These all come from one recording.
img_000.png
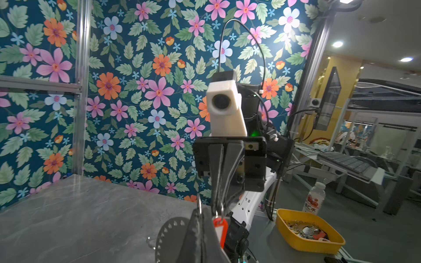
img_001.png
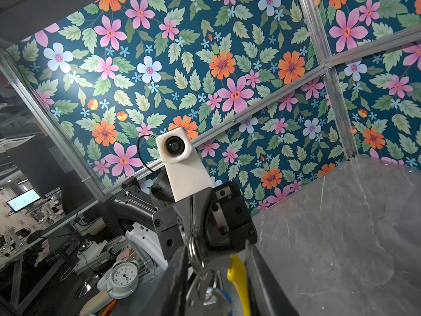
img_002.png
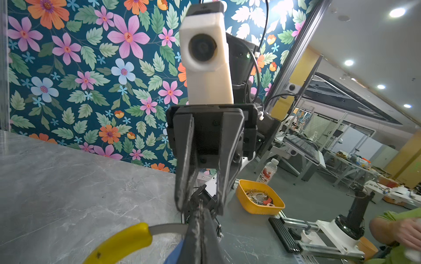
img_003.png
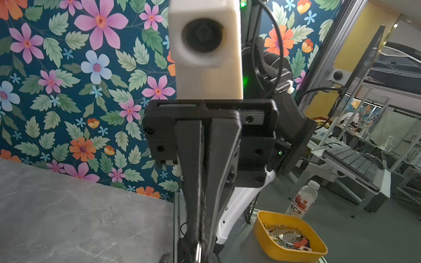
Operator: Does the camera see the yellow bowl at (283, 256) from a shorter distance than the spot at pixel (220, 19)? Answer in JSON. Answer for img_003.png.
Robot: {"result": false}
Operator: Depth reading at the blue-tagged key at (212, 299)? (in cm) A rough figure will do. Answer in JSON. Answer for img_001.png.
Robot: {"result_cm": 6}
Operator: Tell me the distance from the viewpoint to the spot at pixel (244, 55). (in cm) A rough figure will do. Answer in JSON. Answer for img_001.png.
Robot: {"result_cm": 68}
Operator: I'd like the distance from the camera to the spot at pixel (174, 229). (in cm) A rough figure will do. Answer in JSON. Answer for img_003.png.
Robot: {"result_cm": 62}
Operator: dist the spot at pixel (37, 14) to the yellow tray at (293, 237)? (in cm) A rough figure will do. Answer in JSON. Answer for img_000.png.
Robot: {"result_cm": 120}
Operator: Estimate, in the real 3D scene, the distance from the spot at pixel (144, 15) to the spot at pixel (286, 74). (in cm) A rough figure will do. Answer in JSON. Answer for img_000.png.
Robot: {"result_cm": 68}
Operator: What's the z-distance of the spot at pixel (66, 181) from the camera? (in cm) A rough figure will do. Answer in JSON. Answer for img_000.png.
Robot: {"result_cm": 68}
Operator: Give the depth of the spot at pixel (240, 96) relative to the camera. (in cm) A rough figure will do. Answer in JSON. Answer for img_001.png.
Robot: {"result_cm": 71}
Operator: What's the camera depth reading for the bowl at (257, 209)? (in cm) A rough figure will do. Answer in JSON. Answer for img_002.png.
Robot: {"result_cm": 68}
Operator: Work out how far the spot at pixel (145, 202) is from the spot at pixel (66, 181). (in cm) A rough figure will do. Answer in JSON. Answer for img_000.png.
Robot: {"result_cm": 38}
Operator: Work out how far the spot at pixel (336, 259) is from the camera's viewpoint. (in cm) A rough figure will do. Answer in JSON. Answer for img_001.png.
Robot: {"result_cm": 46}
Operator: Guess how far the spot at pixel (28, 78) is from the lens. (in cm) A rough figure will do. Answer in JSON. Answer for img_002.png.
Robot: {"result_cm": 54}
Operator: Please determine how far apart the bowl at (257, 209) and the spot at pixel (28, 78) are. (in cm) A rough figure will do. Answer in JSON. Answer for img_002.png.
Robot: {"result_cm": 105}
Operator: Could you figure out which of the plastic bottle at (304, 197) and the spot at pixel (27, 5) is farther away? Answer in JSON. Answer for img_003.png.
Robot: {"result": "plastic bottle at (304, 197)"}
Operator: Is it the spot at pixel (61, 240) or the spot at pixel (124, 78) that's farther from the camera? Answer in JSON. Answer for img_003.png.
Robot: {"result": "spot at pixel (124, 78)"}
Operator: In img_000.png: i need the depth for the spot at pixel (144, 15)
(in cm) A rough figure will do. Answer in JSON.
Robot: {"result_cm": 65}
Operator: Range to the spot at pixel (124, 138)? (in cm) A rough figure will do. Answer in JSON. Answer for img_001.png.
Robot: {"result_cm": 70}
